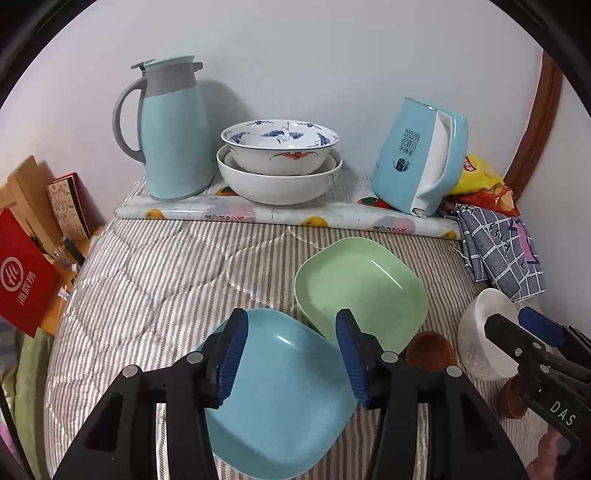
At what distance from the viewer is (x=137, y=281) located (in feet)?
0.810

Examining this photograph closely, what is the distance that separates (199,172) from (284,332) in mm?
291

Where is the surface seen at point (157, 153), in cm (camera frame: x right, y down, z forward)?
(-20.4, -15.7, 27.5)

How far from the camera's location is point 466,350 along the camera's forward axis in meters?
0.181

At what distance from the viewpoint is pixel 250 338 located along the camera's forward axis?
20.8cm

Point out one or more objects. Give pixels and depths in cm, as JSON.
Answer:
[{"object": "square blue plastic plate", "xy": [281, 399], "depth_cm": 17.8}, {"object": "square green plate", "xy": [362, 291], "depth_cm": 26.7}]

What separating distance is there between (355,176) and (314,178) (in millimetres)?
207

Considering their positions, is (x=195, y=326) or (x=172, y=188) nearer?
(x=195, y=326)

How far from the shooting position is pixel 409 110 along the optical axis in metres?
0.270

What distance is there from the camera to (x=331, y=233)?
0.324m

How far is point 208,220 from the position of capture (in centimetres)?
31.5

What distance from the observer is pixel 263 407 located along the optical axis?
0.567 feet

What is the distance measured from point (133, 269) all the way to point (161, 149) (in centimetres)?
18.1

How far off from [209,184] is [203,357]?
36.6 centimetres

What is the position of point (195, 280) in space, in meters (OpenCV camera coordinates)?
(-0.116, 0.029, 0.257)

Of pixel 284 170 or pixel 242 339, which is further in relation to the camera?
pixel 284 170

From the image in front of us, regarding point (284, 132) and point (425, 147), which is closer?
point (425, 147)

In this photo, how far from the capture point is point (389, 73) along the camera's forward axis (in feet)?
0.964
